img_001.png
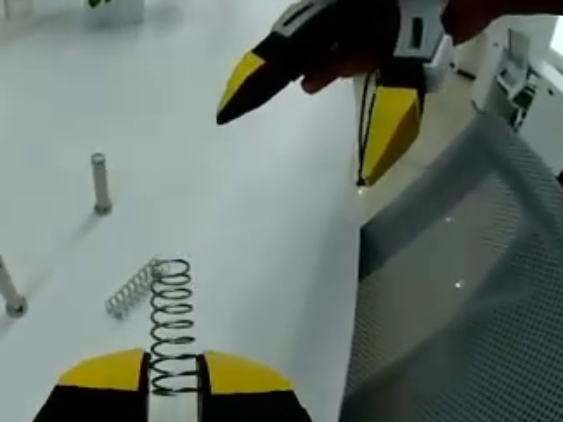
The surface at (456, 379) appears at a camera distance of 9.6 inches.
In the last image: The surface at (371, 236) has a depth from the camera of 14.0 inches.
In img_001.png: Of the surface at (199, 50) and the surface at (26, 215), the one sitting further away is the surface at (199, 50).
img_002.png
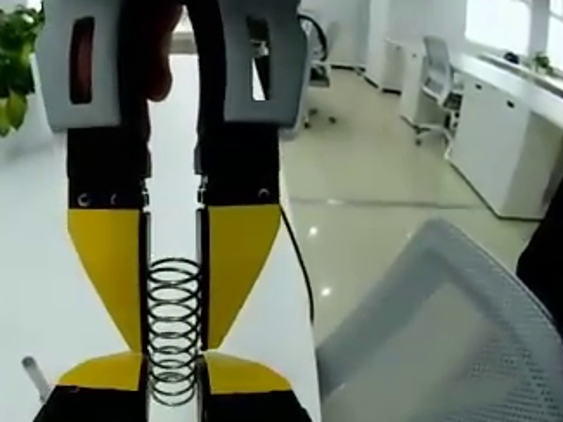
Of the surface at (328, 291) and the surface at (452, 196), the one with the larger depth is the surface at (452, 196).
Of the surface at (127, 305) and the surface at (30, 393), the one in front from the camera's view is the surface at (127, 305).
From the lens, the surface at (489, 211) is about 87.1 inches away.
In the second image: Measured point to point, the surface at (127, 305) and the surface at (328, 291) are 58.8 inches apart.
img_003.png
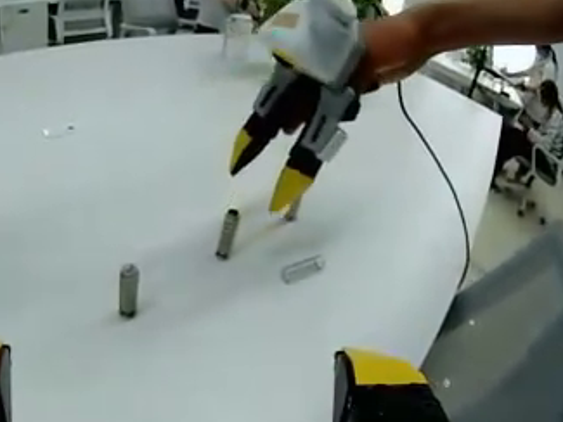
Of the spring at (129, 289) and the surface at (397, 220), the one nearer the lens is the spring at (129, 289).
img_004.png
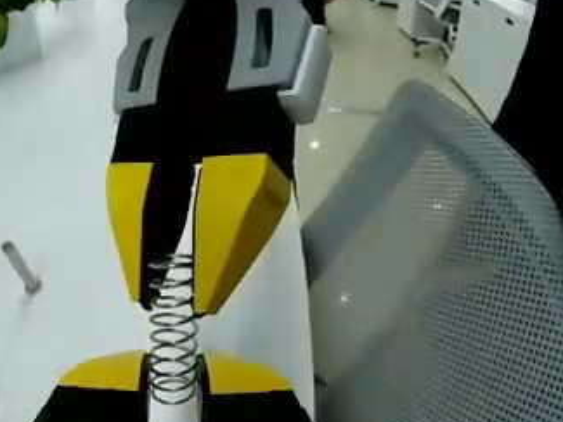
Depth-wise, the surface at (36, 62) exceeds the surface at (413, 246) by 12.1 inches.
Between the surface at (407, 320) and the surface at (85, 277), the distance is 10.5 inches.
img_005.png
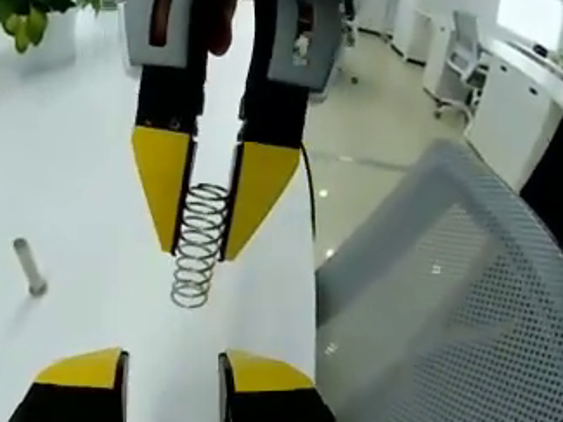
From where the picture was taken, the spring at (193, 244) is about 5.3 inches away.
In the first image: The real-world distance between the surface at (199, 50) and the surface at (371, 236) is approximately 18.4 inches.
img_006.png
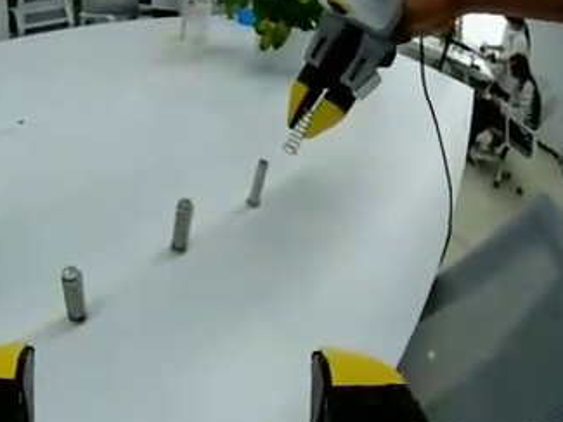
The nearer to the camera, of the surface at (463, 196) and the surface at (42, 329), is the surface at (42, 329).
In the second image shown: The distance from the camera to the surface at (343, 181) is 93.4 inches.
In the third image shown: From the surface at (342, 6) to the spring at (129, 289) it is 10.6 inches.
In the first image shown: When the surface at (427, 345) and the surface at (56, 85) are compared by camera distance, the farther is the surface at (56, 85).
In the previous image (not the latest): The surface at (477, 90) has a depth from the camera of 103.9 inches.
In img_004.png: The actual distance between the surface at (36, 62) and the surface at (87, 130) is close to 13.7 inches.
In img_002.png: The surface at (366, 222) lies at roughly 78.7 inches from the camera.
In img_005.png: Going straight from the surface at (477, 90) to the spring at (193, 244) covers 125.5 inches.
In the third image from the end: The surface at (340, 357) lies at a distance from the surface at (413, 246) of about 4.5 inches.
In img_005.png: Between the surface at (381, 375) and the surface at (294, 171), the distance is 8.9 inches.
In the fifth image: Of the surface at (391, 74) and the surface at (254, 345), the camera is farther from the surface at (391, 74).
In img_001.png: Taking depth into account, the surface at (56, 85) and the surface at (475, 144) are 20.6 inches apart.
